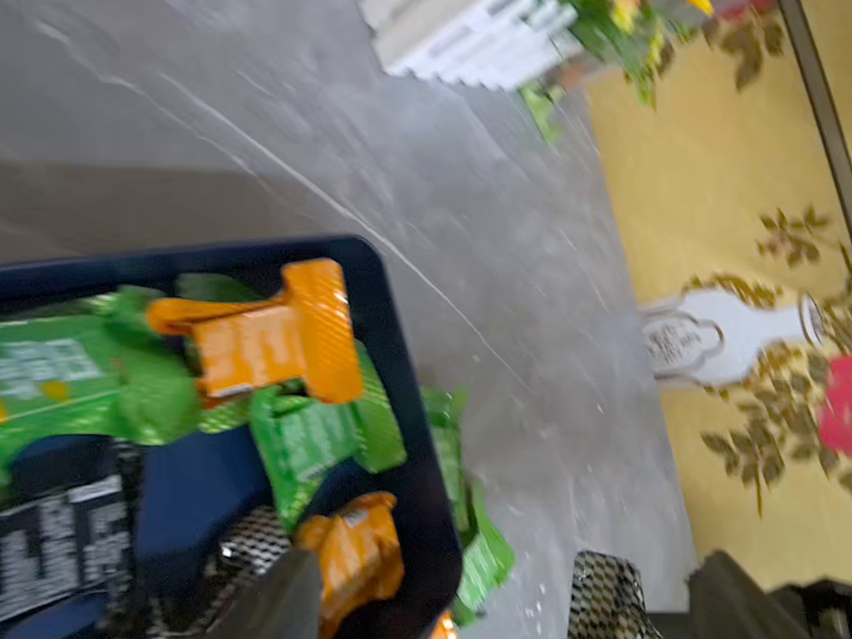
Query: Find the left/right offset of the orange packet at pixel <355, 540> relative to the tips of the gripper.
A) 7cm to the right
B) 7cm to the left
Result: B
Query: What is the distance that the fingertips are from the green packet at pixel <489, 559>?
A) 53cm
B) 15cm
C) 98cm
D) 29cm
Result: D
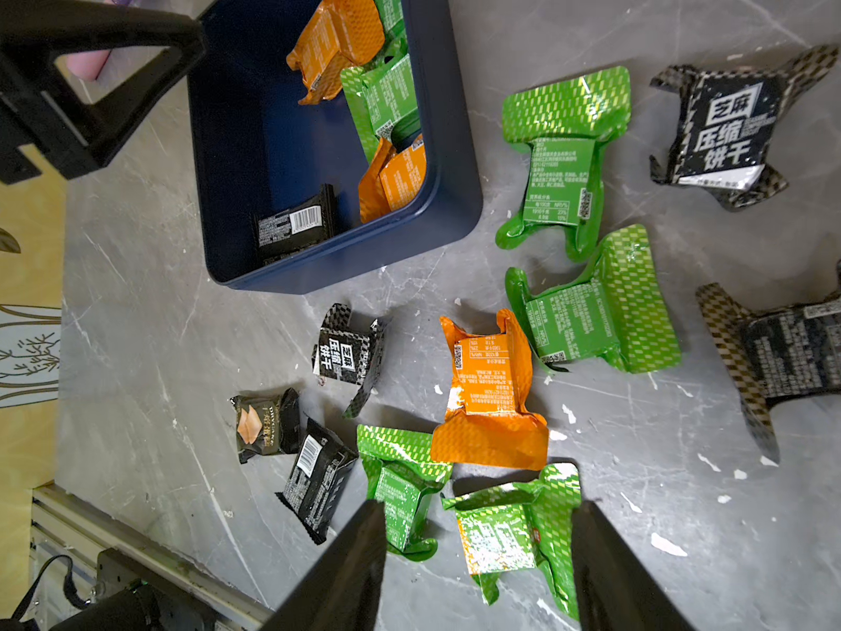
Query: Find the left/right offset of the green cookie packet at pixel <600, 316> relative to the tips of the gripper.
A) 6cm to the right
B) 6cm to the left
Result: A
Query: What is the distance that the fingertips are from the patterned black packet at pixel <732, 106>?
A) 18cm
B) 11cm
Result: A
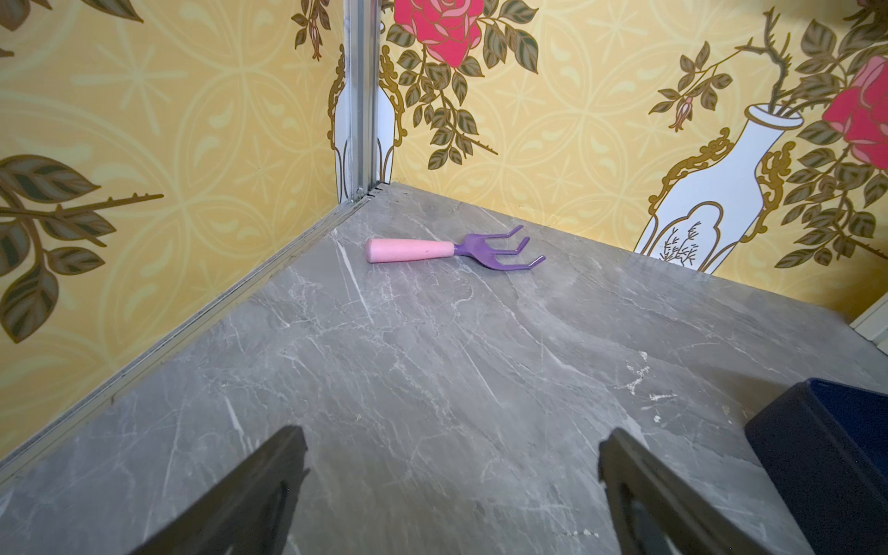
Query: Find the left/right offset of the dark navy shallow storage box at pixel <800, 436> relative to the tips of the gripper.
A) 25cm to the left
B) 25cm to the right
Result: B
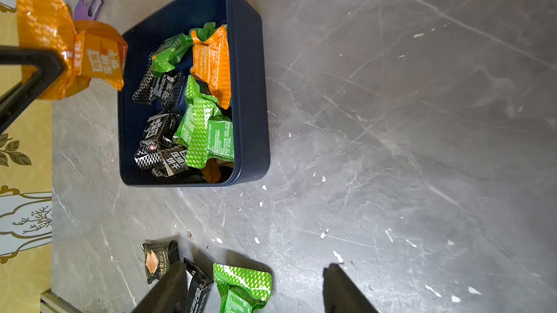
Query: Find the left/right offset of the orange packet at pixel <91, 45> relative to the tips of the gripper.
A) 13cm to the right
B) 13cm to the left
Result: B
